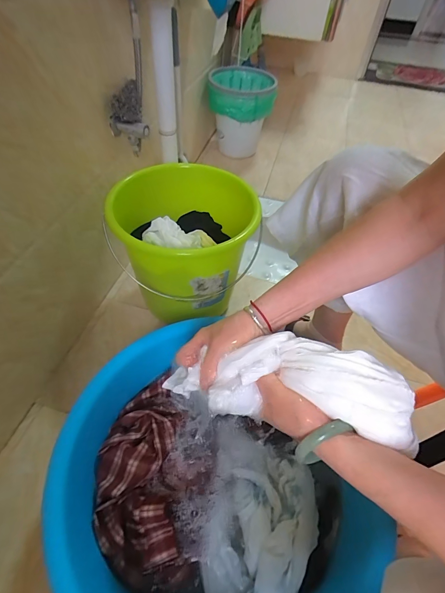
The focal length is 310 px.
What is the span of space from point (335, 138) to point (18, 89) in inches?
55.45

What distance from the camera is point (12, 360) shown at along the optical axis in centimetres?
56.3

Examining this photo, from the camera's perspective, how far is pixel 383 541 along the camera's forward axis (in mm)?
386

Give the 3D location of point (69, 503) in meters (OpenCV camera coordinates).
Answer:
(-0.224, 0.303, 0.449)

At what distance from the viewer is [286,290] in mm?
381

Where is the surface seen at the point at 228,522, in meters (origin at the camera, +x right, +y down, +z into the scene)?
(0.010, 0.361, 0.488)

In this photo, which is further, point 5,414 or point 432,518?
point 5,414

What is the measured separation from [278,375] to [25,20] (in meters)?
0.602

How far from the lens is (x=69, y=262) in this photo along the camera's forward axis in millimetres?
656

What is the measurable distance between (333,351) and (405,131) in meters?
1.737

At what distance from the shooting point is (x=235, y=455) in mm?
550

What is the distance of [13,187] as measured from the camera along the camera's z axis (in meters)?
0.485

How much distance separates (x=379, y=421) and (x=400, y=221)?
20.8 cm

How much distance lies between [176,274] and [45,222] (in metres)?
0.252

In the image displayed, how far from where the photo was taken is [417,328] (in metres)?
0.414

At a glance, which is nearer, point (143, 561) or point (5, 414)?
point (143, 561)

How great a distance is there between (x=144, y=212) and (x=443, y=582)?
2.403 ft

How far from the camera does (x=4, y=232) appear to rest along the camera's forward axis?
48.8cm

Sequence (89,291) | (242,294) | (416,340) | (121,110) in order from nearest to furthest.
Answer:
(416,340) → (121,110) → (89,291) → (242,294)

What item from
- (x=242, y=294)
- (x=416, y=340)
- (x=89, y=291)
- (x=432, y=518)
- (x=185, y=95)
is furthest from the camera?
(x=185, y=95)

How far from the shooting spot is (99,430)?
1.730 feet

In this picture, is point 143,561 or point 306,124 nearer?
point 143,561

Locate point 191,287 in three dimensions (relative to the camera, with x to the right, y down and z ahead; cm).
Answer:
(-6.5, -1.9, 64.8)
